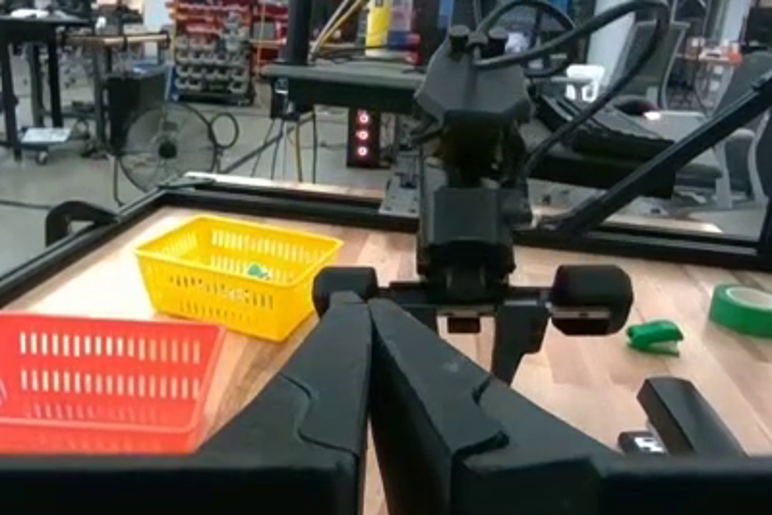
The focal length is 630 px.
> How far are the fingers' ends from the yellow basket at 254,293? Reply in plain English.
About 41.4 cm from the yellow basket at 254,293.
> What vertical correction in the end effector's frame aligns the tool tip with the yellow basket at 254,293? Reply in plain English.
Move the gripper 18.1 cm down.
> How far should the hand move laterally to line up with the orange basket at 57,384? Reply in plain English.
I'd say 18.0 cm to the left.
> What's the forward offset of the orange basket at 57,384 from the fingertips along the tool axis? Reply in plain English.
Close to 25.8 cm.
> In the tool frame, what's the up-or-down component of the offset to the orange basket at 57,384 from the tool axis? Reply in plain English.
That's 19.4 cm down, gripper frame.
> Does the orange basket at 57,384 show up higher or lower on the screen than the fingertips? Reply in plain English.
The orange basket at 57,384 is lower in the picture.
